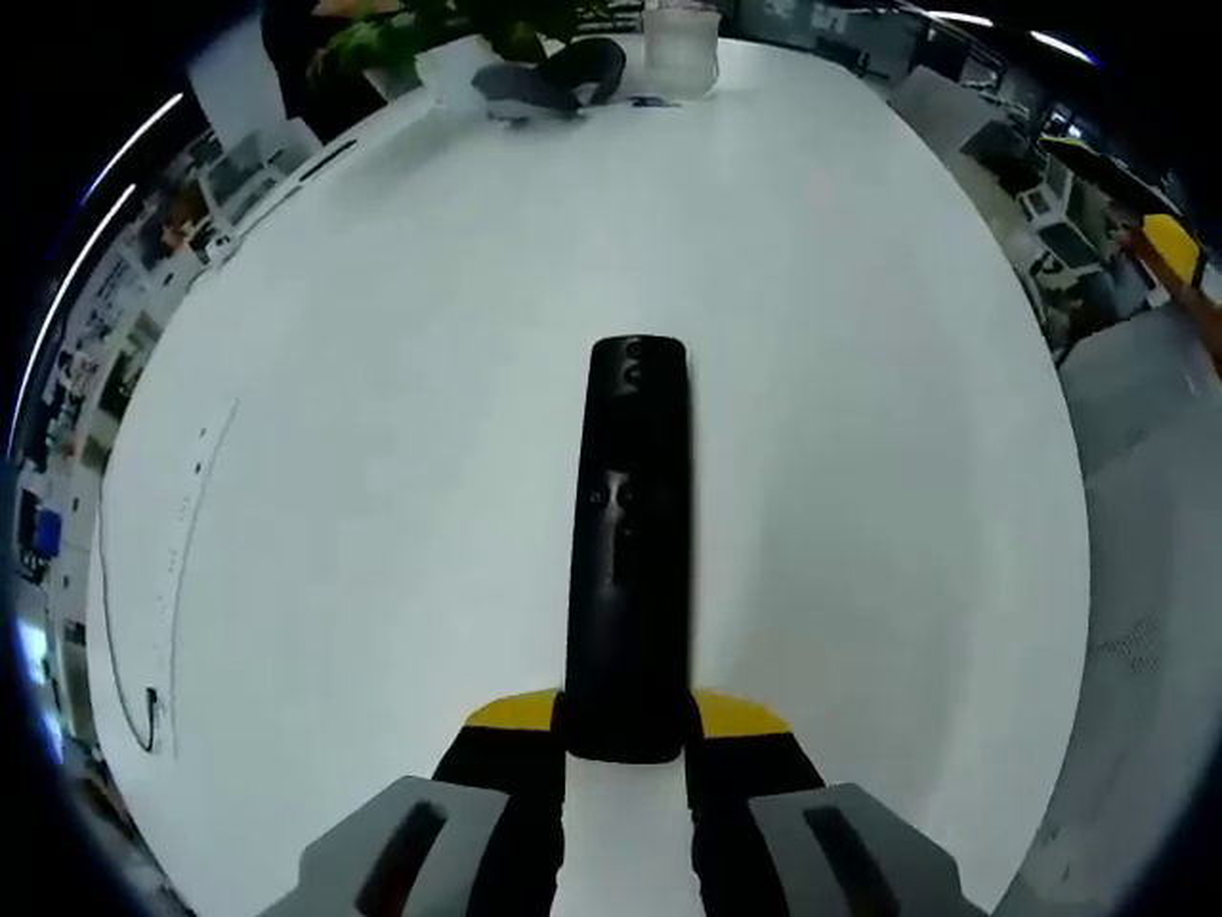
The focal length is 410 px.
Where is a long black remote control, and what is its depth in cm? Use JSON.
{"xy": [625, 702], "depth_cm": 10.4}
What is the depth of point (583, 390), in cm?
16.3
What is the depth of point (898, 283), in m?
0.182
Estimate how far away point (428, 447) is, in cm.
15.9
